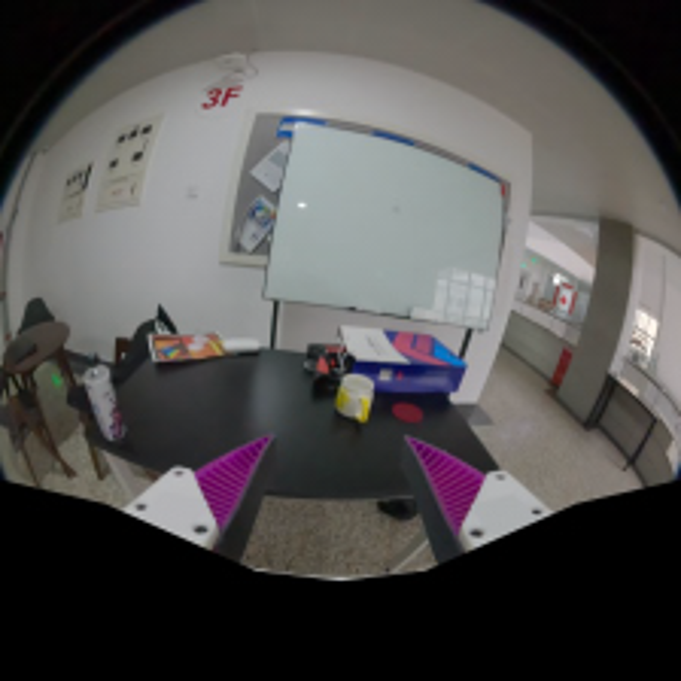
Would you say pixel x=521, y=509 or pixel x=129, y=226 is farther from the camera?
pixel x=129, y=226
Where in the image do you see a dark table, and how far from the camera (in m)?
x=229, y=411, 0.58 metres
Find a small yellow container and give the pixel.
x=357, y=396
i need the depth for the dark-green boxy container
This photo doesn't show any dark-green boxy container.
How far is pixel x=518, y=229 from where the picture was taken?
~1.59 metres
